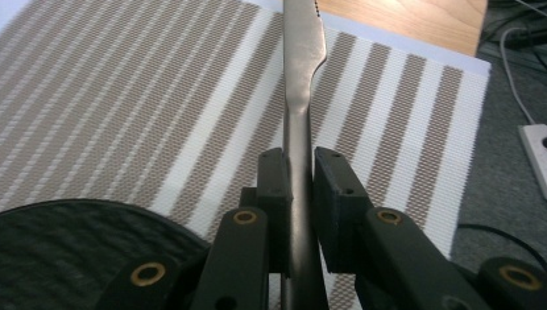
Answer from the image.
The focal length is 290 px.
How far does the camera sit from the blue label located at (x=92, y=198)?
not found
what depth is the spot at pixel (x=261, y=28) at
approximately 18.7 centimetres
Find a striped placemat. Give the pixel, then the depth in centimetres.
(x=127, y=96), 17.2 centimetres
